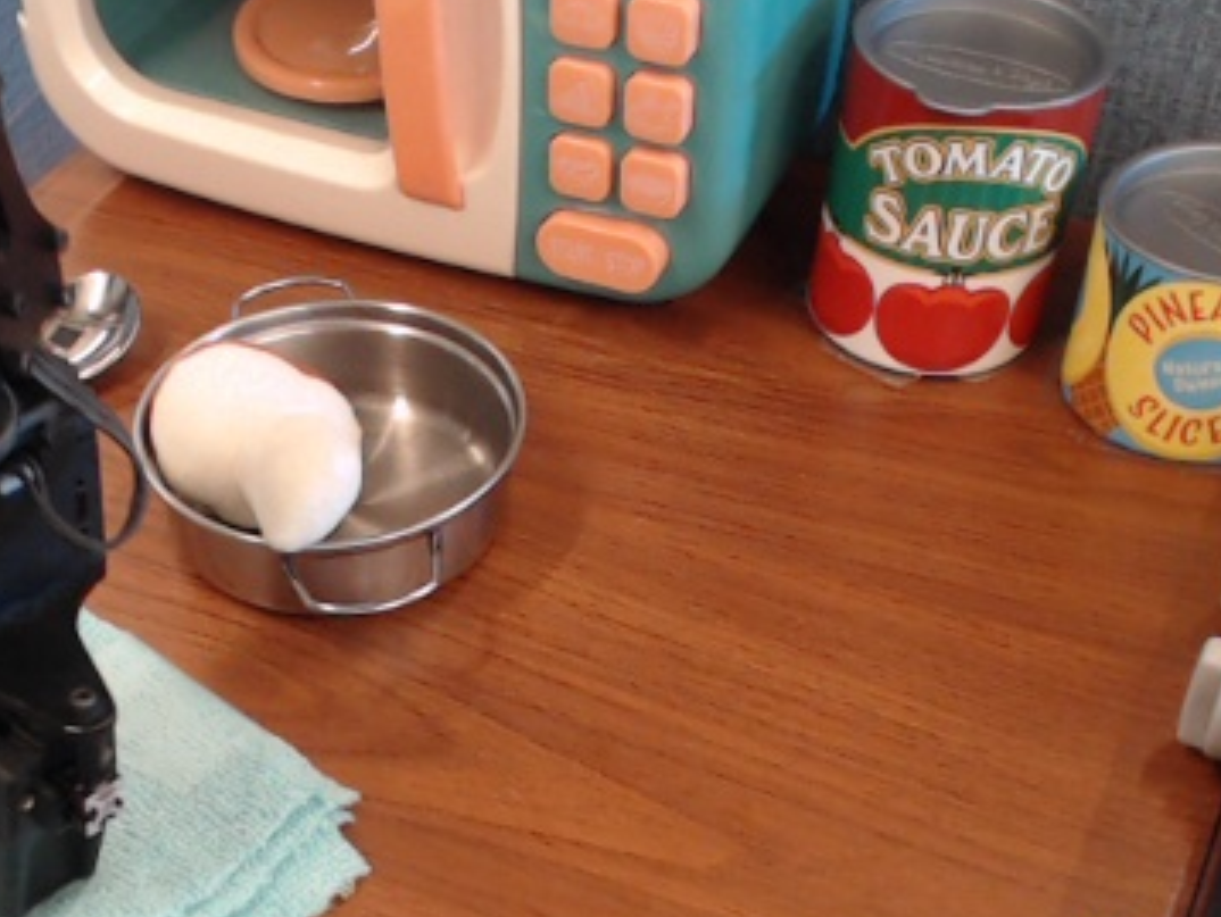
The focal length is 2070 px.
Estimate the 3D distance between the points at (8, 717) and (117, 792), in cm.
2.9
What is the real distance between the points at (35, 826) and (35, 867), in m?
0.024
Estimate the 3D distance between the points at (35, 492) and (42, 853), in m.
0.078
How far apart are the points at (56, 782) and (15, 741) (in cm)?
1.1
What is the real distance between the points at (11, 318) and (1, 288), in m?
0.008
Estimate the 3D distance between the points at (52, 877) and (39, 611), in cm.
6.1
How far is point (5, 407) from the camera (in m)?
0.394
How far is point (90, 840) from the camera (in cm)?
44.4
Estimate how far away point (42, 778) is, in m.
0.412
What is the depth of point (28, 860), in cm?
42.2
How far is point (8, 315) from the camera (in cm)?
37.8
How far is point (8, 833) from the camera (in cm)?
41.5
